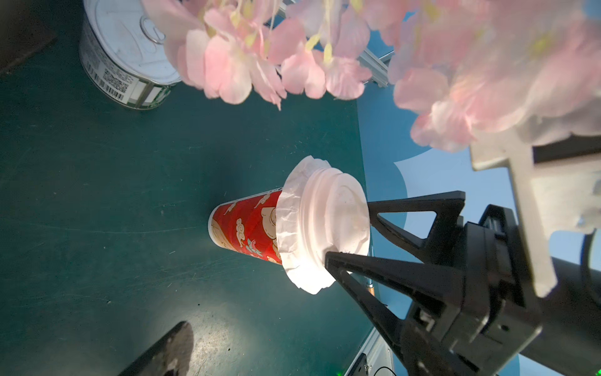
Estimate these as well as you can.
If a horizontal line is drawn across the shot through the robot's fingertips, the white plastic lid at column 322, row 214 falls above it.
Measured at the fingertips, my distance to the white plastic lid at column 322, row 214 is 2.9 inches.
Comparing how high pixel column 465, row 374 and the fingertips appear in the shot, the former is lower.
